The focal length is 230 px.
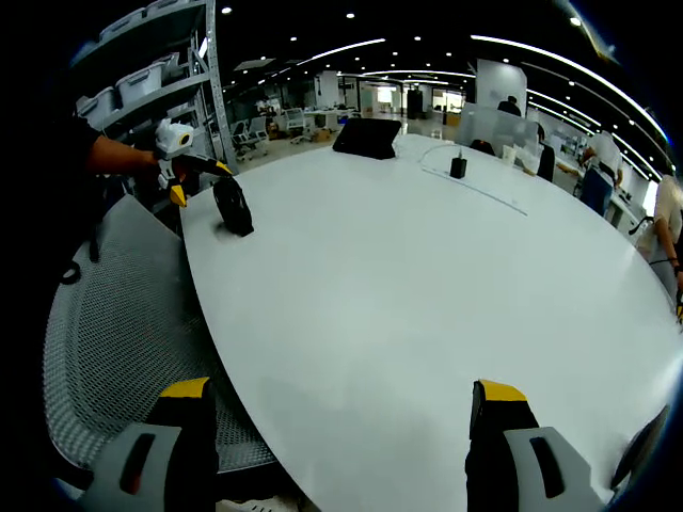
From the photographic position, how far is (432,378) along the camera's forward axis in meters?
0.162

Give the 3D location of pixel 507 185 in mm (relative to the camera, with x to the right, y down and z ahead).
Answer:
(471, -245, 491)

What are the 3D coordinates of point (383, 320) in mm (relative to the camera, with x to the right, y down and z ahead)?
(38, 48, 209)

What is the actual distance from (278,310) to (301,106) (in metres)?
5.488

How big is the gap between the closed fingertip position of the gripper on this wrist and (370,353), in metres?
0.062

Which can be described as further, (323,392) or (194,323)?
(194,323)

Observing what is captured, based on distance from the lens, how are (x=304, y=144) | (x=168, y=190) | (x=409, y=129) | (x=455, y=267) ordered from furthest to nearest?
(x=409, y=129) > (x=304, y=144) > (x=168, y=190) > (x=455, y=267)

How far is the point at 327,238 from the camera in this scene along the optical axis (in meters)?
0.312

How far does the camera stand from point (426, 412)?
141mm

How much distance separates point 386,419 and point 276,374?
3.81 inches

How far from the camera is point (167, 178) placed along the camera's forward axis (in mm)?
295

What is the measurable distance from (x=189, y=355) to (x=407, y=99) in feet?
20.128

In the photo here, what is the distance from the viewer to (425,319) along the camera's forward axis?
206 millimetres

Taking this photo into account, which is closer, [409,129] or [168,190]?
[168,190]

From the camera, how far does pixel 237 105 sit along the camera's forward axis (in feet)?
11.397

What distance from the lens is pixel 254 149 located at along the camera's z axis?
9.289 ft

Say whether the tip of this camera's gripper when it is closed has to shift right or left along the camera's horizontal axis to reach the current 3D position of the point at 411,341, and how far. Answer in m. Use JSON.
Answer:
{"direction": "right", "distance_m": 0.057}

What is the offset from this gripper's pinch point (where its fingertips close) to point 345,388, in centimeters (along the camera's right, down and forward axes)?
(-0.3, 3.2, 3.6)

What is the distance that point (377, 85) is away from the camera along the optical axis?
410.9 centimetres

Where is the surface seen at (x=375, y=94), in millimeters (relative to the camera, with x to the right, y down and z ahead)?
(761, -4259, 4221)

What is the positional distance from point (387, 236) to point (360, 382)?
20.5cm

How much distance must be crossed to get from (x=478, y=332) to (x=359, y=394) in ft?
0.423

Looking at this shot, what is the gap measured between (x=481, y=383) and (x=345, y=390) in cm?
10.5

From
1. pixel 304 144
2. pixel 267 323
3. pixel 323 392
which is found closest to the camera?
pixel 323 392

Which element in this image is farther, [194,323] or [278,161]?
[278,161]

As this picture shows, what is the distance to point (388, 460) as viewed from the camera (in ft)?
0.380

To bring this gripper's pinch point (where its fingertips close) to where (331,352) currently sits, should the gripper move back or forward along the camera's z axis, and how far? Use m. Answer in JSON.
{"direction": "forward", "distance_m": 0.061}
